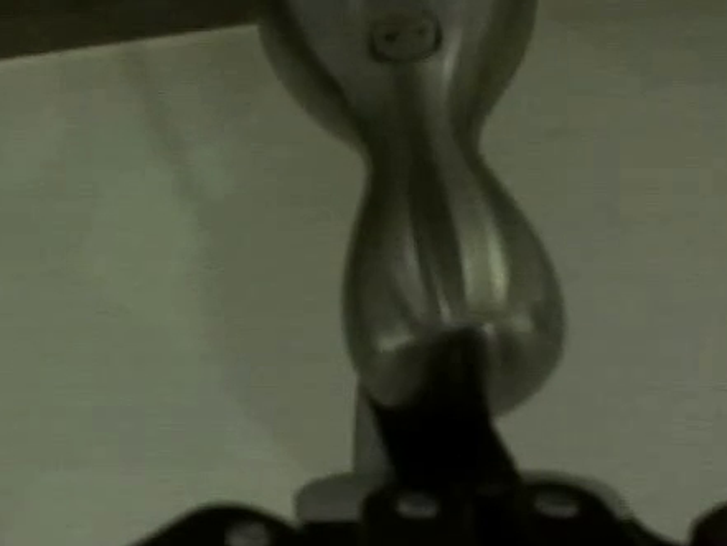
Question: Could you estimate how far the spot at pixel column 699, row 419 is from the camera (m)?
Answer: around 0.325 metres

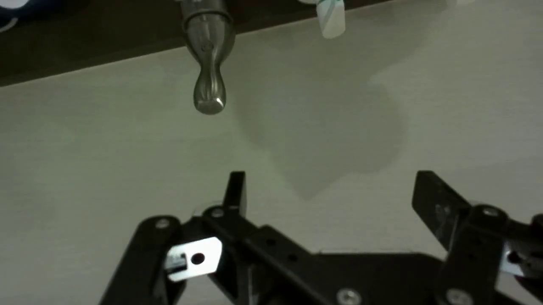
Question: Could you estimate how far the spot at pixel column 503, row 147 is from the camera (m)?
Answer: around 0.394 metres

